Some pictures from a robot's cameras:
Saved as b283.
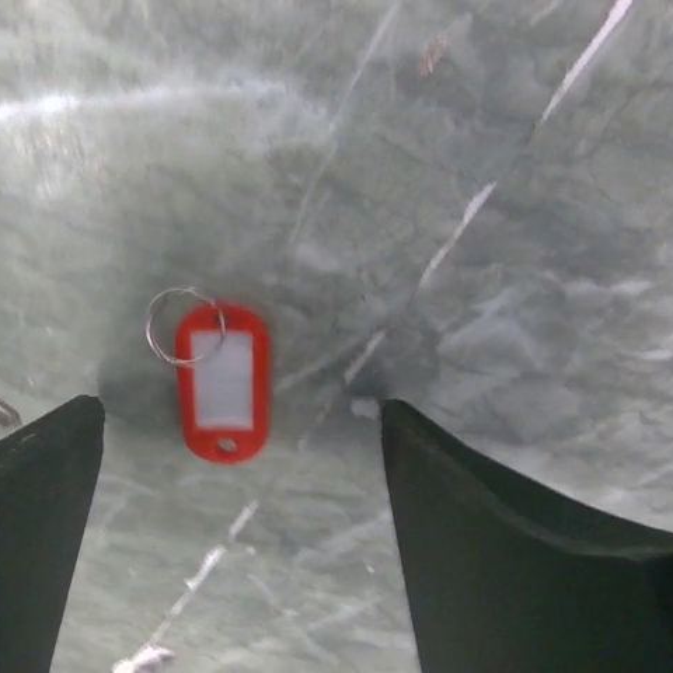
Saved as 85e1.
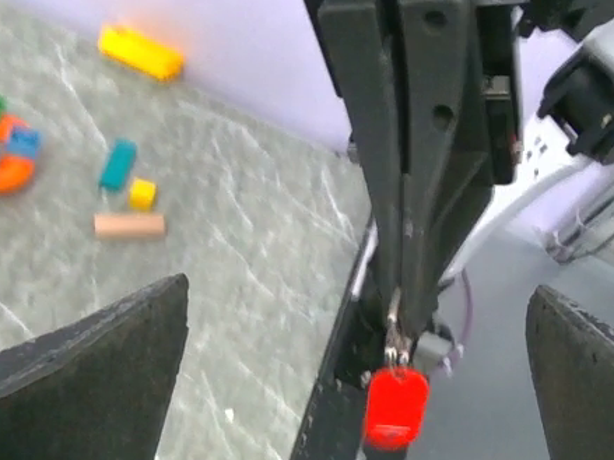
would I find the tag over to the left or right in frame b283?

left

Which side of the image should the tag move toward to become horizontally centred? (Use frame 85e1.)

left

